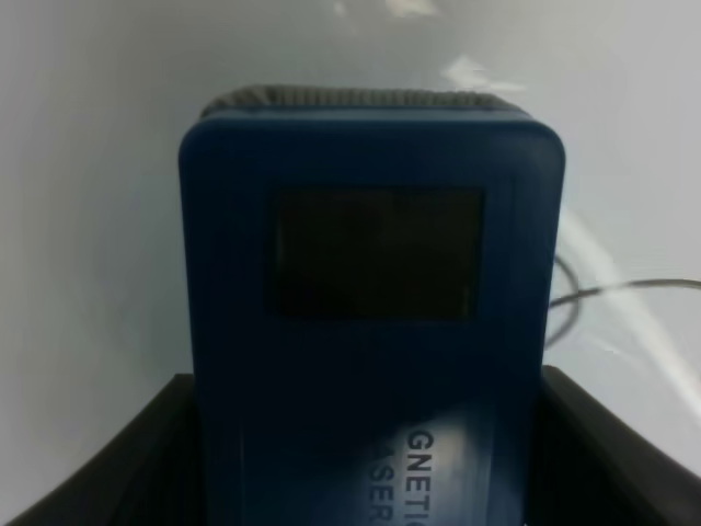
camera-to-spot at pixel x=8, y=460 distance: 0.222 m
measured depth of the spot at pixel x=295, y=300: 0.096 m
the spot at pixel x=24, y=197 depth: 0.200 m
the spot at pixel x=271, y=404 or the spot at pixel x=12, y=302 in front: The spot at pixel x=271, y=404
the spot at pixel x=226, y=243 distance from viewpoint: 0.093 m
